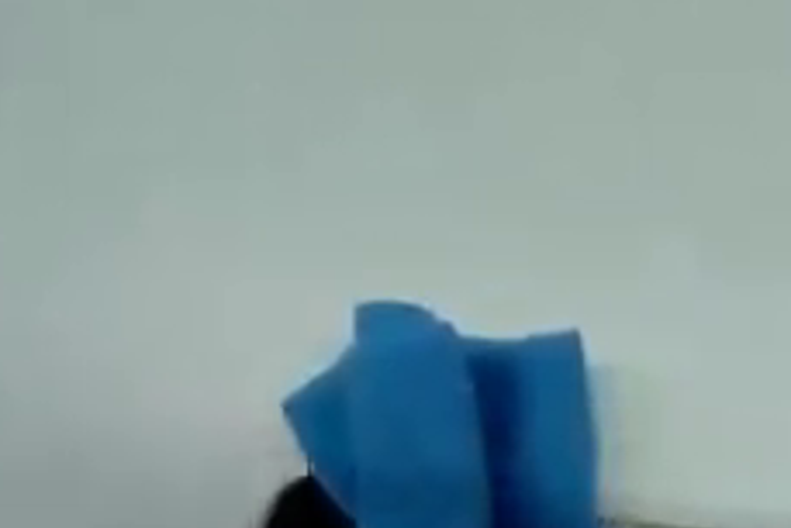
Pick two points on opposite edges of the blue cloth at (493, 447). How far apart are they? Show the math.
Real size ≈ 4.8 cm
Edge pixels: (312, 472), (593, 434)
Size in pixels = √((593 − 312)² + (472 − 434)²) = 284 px
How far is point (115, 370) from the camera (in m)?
0.178
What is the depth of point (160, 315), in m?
0.178
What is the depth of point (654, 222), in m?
0.148
